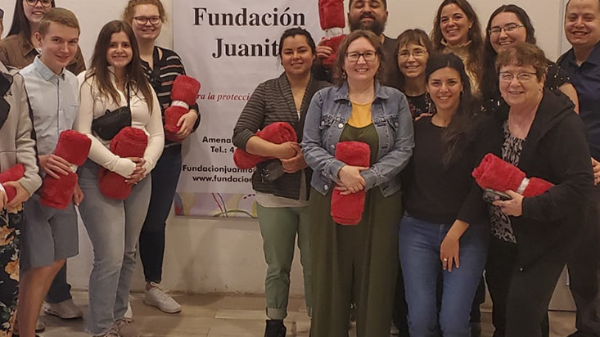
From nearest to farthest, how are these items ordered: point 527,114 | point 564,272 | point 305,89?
point 527,114, point 305,89, point 564,272

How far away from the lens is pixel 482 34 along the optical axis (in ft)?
10.5

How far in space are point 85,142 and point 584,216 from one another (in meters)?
1.89

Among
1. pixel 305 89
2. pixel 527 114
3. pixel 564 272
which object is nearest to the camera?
pixel 527 114

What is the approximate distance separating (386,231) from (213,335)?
45.7 inches

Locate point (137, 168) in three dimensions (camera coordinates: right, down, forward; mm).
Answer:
(-706, -2, 2888)

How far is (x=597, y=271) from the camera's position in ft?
10.3

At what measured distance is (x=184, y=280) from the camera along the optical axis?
3.89 m

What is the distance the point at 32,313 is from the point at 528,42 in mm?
2321

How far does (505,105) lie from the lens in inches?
104

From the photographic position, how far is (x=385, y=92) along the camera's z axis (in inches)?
105

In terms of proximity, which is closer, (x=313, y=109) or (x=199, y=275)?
(x=313, y=109)

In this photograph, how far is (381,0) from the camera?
10.1ft

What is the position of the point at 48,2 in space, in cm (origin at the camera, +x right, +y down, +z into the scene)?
(-119, -79, 309)

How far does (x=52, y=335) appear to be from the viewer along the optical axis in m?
3.29

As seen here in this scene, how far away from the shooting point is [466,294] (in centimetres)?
264

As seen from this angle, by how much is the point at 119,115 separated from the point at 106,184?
302mm

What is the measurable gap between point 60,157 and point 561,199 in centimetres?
187

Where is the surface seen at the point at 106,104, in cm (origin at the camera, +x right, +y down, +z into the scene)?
(-84, -28, 287)

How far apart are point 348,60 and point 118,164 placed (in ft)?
3.47

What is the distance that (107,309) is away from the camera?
3036 millimetres

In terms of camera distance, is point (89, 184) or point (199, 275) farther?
point (199, 275)

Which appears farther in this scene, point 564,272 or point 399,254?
point 564,272
